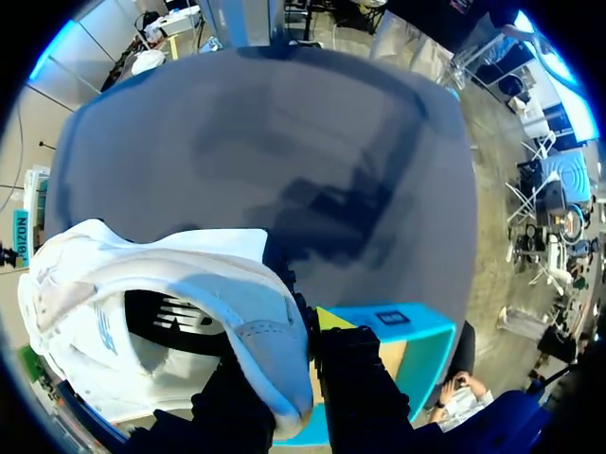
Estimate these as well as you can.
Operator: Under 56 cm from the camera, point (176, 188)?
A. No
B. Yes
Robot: B
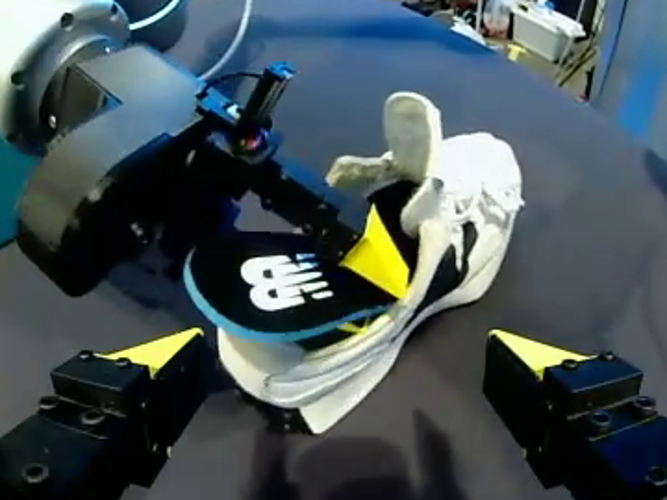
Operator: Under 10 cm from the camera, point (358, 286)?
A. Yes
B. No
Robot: B
